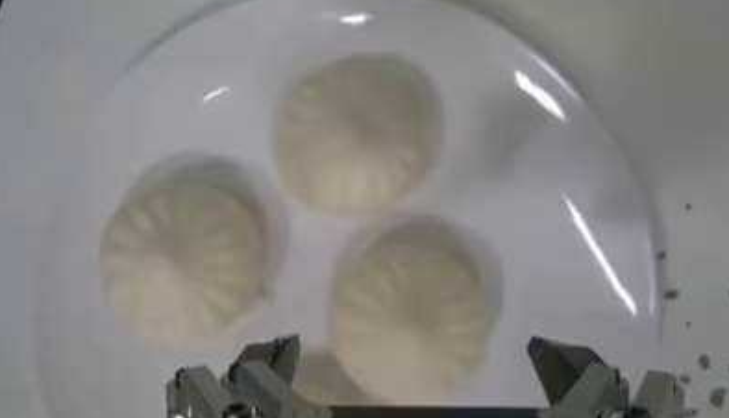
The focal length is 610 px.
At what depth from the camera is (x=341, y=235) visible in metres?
0.33

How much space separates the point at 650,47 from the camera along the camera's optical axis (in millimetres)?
344

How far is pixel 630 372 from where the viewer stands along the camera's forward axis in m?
0.32

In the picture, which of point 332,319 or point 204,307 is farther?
point 332,319

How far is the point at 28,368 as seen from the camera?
1.082 ft

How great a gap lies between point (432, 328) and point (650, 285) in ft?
0.39

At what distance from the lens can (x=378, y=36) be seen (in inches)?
12.74

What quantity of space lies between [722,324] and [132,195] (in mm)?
331

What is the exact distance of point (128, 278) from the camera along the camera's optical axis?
289 millimetres

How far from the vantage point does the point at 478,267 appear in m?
0.33

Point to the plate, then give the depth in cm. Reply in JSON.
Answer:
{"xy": [604, 235], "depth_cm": 32.1}

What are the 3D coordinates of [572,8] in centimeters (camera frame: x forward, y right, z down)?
(34.7, 12.2, -11.7)

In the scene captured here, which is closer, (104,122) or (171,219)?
(171,219)

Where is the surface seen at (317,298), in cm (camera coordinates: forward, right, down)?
(32.8, -2.5, 4.8)

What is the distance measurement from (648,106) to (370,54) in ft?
0.53

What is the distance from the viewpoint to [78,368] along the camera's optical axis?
31.1 cm

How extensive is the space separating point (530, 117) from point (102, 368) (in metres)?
0.26
